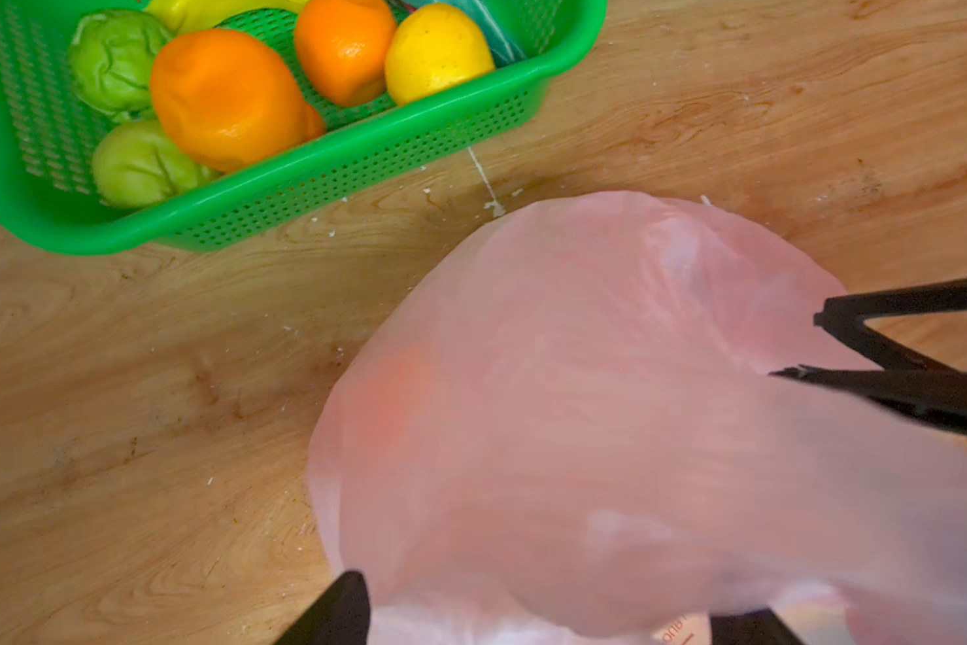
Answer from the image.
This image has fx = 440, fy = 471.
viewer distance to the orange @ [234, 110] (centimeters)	24
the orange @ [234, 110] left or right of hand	left
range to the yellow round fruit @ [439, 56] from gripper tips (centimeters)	30
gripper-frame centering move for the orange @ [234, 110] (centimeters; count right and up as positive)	[-16, 9]
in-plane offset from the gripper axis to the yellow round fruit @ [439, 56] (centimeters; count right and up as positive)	[-6, 12]
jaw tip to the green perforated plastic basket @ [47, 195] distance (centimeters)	35
